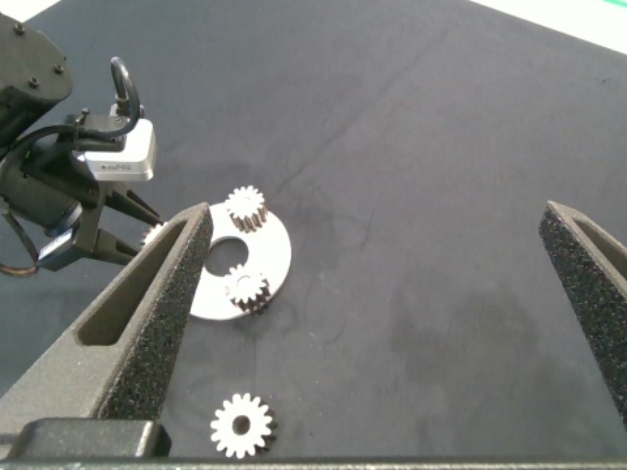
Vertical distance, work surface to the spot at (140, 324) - 12.9 inches
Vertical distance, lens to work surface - 15.9 inches
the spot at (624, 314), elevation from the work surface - 12.5 inches
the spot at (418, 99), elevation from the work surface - 0.0 inches
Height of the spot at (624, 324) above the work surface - 12.5 inches
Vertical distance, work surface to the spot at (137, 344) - 12.9 inches
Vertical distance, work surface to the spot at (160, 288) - 12.7 inches
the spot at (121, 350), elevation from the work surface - 13.0 inches
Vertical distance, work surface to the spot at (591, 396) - 0.0 inches
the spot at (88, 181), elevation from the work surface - 6.0 inches
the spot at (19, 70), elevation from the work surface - 9.6 inches
